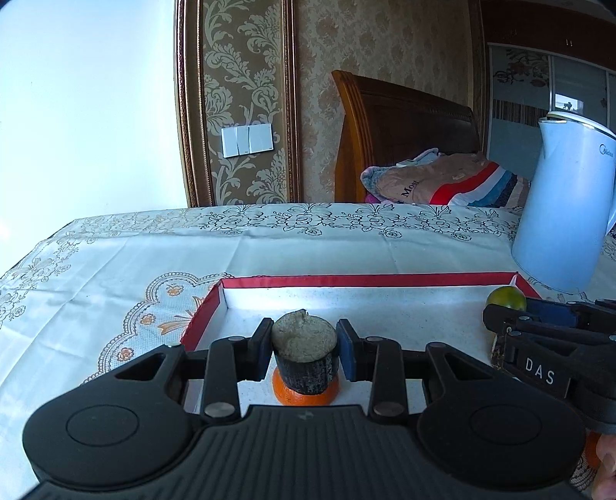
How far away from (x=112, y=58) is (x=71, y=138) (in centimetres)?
24.1

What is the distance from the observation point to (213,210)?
53.3 cm

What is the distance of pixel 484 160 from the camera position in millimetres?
1562

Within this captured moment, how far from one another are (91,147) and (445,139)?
6.175 feet

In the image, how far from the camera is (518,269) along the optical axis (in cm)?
32.7

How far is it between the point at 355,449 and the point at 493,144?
12.559 ft

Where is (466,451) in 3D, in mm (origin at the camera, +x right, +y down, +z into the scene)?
(33, 40, 41)

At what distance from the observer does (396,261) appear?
35.5 cm

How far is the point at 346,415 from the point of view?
0.058 metres

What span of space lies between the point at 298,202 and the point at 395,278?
0.851 m

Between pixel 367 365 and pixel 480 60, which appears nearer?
pixel 367 365

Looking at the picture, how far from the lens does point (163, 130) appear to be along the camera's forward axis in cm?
66.8

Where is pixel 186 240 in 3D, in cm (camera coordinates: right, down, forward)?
(-18.2, -2.4, 41.8)

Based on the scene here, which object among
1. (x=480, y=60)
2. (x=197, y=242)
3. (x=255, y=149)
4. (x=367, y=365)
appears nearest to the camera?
(x=367, y=365)

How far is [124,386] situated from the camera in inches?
2.36

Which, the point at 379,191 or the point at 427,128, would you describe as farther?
the point at 427,128

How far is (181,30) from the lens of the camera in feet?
1.778

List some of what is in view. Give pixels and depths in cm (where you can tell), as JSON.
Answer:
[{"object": "orange", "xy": [306, 400]}, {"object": "pale blue kettle", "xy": [566, 204]}, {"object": "red-rimmed white tray", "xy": [366, 280], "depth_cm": 26.6}]
